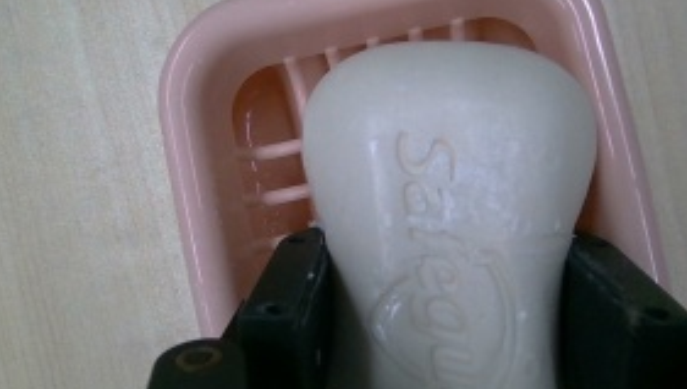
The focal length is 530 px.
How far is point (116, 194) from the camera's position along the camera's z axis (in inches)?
5.34

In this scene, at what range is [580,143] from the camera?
71 mm

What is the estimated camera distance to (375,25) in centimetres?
9.9

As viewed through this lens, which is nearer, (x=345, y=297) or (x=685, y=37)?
(x=345, y=297)

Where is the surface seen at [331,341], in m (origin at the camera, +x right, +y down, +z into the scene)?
(-0.002, 0.022, 0.079)

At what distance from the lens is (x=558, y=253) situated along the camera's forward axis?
0.231 feet

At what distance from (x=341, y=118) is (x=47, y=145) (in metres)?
0.10

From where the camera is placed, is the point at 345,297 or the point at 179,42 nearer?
the point at 345,297

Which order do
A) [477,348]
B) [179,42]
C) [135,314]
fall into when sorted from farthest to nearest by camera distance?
[135,314] > [179,42] > [477,348]

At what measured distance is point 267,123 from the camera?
0.11 metres

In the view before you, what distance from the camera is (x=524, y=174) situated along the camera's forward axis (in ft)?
0.21

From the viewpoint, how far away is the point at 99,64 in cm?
13.9

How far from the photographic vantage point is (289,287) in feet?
0.24

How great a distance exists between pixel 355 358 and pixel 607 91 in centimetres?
6.4

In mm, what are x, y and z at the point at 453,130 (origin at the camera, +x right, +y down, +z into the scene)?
(14, -8, 67)

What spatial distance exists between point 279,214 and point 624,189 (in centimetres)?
6.3

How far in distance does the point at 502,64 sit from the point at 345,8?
37mm

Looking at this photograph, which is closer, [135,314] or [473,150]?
[473,150]

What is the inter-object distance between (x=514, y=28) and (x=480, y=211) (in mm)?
51

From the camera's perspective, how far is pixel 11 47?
14.2cm

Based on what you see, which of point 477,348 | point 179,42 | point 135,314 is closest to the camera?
point 477,348

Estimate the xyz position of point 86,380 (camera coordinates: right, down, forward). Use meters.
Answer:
(-0.063, 0.046, 0.133)

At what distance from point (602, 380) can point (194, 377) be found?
0.05 meters
